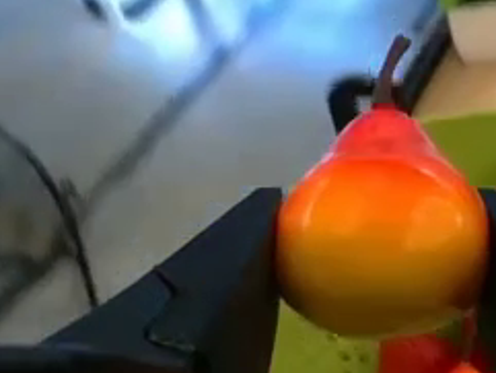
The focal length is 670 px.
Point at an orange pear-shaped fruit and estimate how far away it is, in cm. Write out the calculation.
Pixel: (383, 215)
Edges: (325, 156), (484, 267)
Apparent size = sqrt((484 - 325)**2 + (267 - 156)**2) = 194 px
Actual size ~ 2.6 cm
Depth = focal length * actual size / apparent size = 670 * 2.6 / 194 = 9.0 cm
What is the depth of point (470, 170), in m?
0.259
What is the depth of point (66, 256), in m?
1.667
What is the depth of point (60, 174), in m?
2.098
